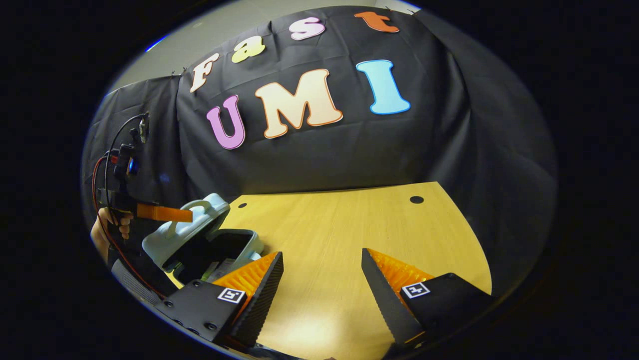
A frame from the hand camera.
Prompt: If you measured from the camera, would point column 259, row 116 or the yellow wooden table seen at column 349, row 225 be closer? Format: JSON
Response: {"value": "yellow wooden table seen at column 349, row 225"}

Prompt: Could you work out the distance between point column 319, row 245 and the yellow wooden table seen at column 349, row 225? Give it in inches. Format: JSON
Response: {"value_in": 5.0}

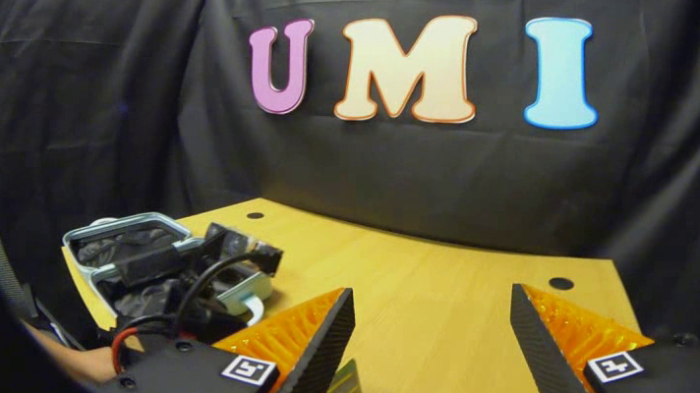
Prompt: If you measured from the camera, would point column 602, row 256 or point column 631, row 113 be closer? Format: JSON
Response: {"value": "point column 631, row 113"}

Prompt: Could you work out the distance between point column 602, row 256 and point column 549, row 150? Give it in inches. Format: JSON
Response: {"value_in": 14.3}

